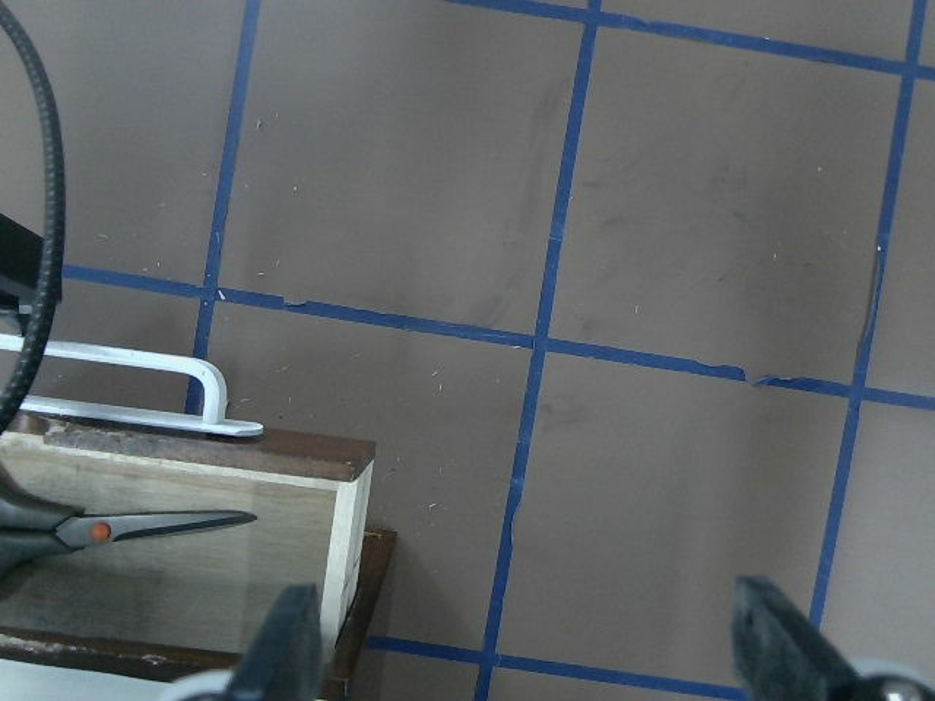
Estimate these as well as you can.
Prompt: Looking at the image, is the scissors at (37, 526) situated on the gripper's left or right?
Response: Left.

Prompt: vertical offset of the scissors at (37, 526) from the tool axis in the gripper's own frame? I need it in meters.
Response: Down: 0.050 m.

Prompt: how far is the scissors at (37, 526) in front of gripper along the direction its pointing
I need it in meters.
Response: Approximately 0.177 m.

